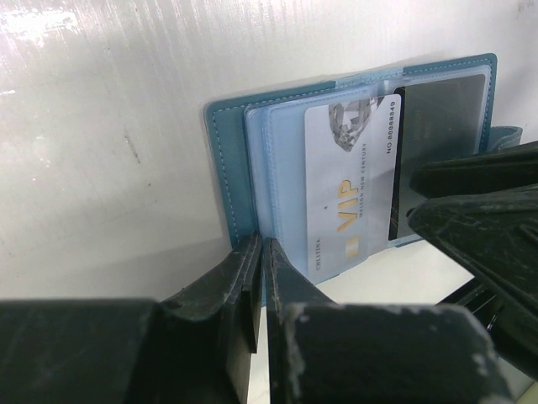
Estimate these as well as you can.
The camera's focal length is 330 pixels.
Q1. The black VIP credit card at (441, 118) is on the left or the right of the end effector?
(A) left (B) right
A1. B

Q2. With 0.024 m more along my pointing direction, would I still be short of the black VIP credit card at (441, 118)?
(A) Yes (B) No
A2. A

